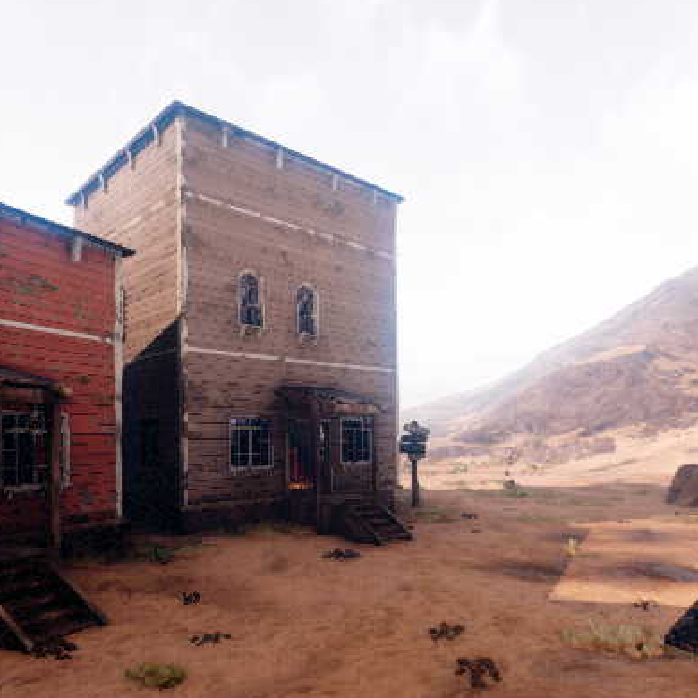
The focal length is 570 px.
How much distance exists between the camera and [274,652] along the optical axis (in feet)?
22.4

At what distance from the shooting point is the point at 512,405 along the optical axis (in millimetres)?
60265

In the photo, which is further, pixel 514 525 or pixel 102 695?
pixel 514 525

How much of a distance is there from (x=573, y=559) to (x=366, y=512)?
218 inches

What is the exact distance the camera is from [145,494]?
15.9m

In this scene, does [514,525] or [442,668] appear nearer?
[442,668]

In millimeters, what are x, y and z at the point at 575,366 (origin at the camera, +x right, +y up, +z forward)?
(23706, -2077, 59182)

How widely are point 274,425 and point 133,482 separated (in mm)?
4480

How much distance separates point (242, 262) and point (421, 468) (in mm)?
34619

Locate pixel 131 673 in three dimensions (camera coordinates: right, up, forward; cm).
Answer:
(-247, -370, 614)

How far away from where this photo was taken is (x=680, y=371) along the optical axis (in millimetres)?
51102

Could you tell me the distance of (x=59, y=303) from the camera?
40.5 feet

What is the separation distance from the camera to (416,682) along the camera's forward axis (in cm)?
581

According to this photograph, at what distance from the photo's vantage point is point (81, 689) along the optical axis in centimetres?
590

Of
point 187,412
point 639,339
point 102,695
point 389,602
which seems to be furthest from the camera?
point 639,339

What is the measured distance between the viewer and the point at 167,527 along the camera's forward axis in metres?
14.8

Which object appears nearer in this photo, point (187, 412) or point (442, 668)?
point (442, 668)

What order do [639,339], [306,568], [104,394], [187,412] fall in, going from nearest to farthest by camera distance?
[306,568] < [104,394] < [187,412] < [639,339]

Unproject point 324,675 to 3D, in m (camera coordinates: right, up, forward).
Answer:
(-0.28, -3.74, 6.07)

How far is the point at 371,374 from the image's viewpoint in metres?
19.4

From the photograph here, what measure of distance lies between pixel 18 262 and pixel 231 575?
7292mm

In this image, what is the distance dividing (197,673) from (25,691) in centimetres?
179

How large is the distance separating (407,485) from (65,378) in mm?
20831
